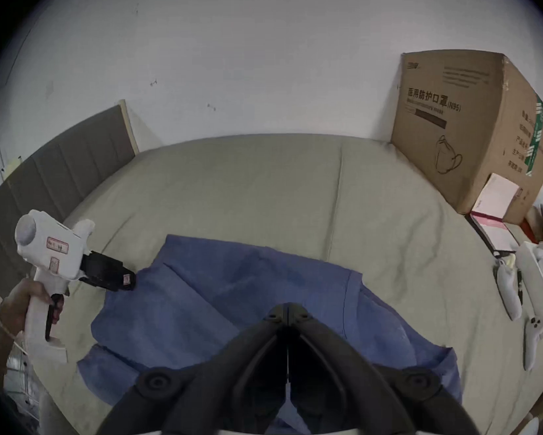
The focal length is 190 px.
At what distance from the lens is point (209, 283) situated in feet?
0.85

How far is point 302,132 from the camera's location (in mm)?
864

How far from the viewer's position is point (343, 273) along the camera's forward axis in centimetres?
25.2

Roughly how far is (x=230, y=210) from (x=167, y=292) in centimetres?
21.3

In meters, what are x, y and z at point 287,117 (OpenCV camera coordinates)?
(0.068, -0.484, 0.827)

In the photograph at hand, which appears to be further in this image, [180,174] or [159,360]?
[180,174]

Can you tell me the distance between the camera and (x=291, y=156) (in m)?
0.61

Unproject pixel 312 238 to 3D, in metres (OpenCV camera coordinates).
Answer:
(0.072, 0.036, 0.319)

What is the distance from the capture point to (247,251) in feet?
0.97

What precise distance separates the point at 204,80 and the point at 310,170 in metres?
0.73

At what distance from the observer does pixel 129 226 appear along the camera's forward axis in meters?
0.39

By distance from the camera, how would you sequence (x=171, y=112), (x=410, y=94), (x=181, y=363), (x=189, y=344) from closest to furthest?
1. (x=181, y=363)
2. (x=189, y=344)
3. (x=410, y=94)
4. (x=171, y=112)

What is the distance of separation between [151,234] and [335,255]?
0.38 meters

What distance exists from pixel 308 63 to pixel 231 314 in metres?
0.94

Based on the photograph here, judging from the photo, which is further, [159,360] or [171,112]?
[171,112]

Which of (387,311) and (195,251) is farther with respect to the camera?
(195,251)

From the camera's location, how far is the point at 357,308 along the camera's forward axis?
213mm

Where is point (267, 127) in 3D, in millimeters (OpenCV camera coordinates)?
(-28, -451, 868)

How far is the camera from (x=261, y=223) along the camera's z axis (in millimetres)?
358

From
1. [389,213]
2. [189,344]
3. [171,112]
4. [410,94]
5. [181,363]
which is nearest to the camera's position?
[181,363]

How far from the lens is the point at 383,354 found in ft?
0.52

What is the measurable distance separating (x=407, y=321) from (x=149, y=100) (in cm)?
135.0

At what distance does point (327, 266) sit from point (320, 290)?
43 mm
